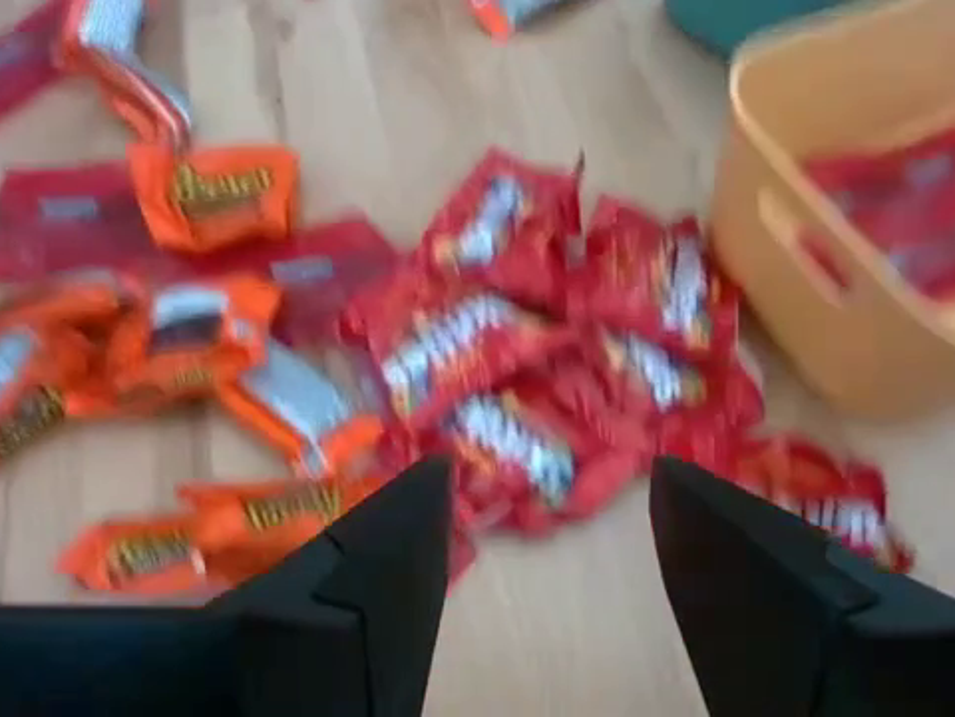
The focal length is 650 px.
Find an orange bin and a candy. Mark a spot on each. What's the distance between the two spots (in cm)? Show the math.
Orange bin: pixel (856, 80), depth ≈ 27.3 cm
Candy: pixel (215, 192), depth ≈ 27.9 cm
Gap across the image ≈ 27.9 cm
Depth gap = 27.9 - 27.3 = 0.6 cm
Straight-line distance = √(gap across the image² + depth gap²) = √(27.9² + 0.6²) = 27.9 cm
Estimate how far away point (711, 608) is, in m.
0.084
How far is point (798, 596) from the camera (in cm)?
6.4
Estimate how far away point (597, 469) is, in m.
0.230
